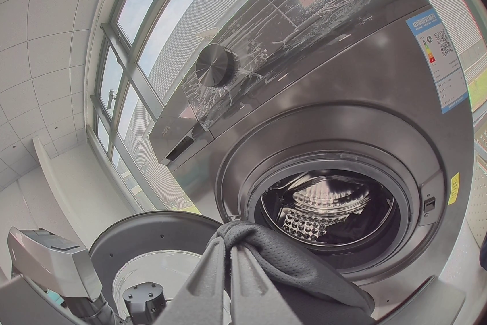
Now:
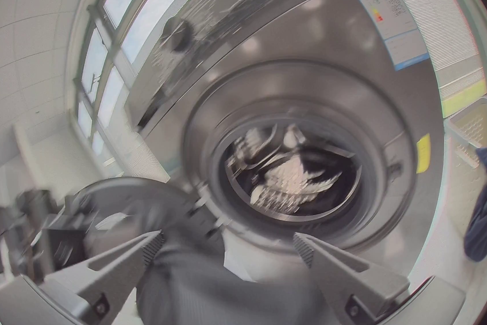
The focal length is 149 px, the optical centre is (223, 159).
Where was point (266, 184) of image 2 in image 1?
[293, 206]
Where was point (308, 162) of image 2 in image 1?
[336, 183]
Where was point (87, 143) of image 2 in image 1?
[106, 157]
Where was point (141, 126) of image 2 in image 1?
[171, 159]
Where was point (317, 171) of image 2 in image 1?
[345, 191]
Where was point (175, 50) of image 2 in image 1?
[217, 85]
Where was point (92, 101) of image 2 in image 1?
[111, 117]
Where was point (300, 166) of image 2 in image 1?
[328, 187]
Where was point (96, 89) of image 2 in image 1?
[114, 106]
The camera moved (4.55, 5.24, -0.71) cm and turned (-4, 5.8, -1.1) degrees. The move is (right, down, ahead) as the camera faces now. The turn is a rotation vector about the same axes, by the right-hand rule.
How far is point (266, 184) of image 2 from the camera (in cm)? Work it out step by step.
In image 1: (293, 206)
Lens distortion: too large to triangulate
Depth ≈ 62.5 cm
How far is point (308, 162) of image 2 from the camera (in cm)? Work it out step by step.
In image 1: (336, 183)
Lens distortion: too large to triangulate
Depth ≈ 49.6 cm
